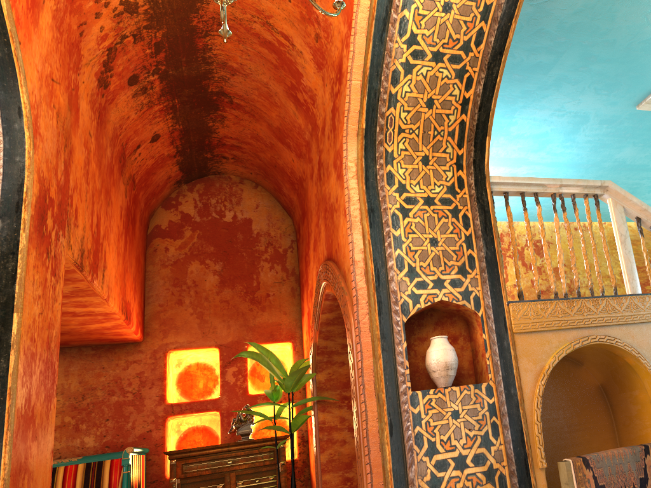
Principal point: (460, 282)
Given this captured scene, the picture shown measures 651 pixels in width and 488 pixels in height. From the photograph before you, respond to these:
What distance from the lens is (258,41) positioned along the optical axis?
18.2 feet

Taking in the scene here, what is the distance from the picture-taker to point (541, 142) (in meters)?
7.04

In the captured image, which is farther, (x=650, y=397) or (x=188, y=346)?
(x=188, y=346)

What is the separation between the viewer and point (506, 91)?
5823 mm

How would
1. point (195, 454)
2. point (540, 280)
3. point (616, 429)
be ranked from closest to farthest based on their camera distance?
point (616, 429) < point (195, 454) < point (540, 280)

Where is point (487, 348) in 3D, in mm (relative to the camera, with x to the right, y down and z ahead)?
(250, 508, 4181)

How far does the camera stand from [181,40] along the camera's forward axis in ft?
17.8

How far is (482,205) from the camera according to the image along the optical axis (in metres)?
4.54

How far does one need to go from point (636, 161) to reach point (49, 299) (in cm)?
719

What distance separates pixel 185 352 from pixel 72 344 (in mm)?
1310

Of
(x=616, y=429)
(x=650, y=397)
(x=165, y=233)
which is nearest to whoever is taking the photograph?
(x=650, y=397)

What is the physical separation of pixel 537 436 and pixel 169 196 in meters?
6.61

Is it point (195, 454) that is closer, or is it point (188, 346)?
point (195, 454)

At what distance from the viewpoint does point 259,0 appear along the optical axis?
5044 mm

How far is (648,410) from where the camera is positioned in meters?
4.83

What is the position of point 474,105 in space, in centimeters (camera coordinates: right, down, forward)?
(13, -145, 442)

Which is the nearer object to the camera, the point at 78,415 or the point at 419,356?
the point at 419,356

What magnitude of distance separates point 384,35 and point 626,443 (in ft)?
13.6

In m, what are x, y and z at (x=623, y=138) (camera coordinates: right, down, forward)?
(2.21, -1.93, 7.24)

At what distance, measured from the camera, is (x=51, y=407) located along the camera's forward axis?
3.64m

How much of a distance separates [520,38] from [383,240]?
2.42 metres

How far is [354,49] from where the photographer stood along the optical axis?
3867 millimetres

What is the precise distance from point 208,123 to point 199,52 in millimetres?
1378
